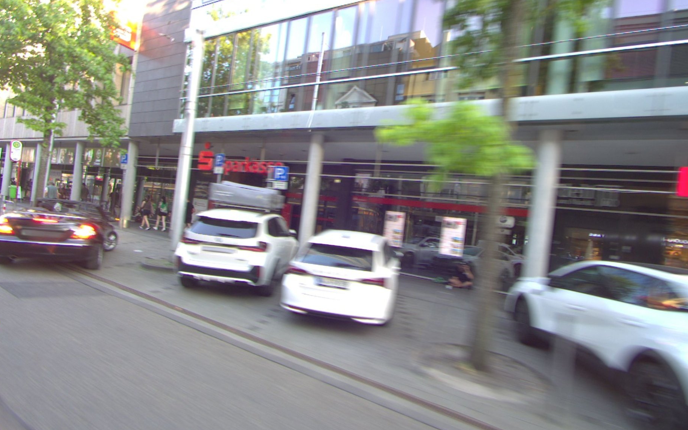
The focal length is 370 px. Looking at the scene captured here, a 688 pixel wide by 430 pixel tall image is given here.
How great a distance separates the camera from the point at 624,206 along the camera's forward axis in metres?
9.76

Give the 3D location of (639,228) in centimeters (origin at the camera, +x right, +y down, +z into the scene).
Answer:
(764, 33, 954)

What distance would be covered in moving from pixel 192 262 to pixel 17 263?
4117 millimetres

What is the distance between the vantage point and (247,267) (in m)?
6.71

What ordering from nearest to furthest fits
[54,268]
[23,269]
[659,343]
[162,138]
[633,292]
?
[659,343]
[633,292]
[23,269]
[54,268]
[162,138]

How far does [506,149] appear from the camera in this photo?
12.4 ft

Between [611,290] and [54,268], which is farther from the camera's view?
[54,268]

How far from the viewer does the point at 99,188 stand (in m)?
29.9

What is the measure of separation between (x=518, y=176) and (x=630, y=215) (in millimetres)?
8379

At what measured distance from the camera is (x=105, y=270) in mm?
8034

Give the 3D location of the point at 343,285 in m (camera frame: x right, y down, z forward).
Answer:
(-0.02, 1.00, 5.41)

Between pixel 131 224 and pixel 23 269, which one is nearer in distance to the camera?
pixel 23 269

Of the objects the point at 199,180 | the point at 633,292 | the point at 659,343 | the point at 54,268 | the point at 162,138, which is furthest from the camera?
the point at 199,180

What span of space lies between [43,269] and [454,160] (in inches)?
322

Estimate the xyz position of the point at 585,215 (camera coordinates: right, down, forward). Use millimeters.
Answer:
(6657, 4, 10181)

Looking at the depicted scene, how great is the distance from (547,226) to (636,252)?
11.9ft

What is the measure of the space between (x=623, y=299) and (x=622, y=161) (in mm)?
6844

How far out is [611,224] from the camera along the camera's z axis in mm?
9878

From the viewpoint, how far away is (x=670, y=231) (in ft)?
31.9

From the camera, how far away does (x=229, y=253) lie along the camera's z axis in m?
6.65

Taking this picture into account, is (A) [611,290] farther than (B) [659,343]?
Yes

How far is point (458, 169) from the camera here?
4.99 meters

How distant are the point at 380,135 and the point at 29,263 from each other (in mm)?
8007
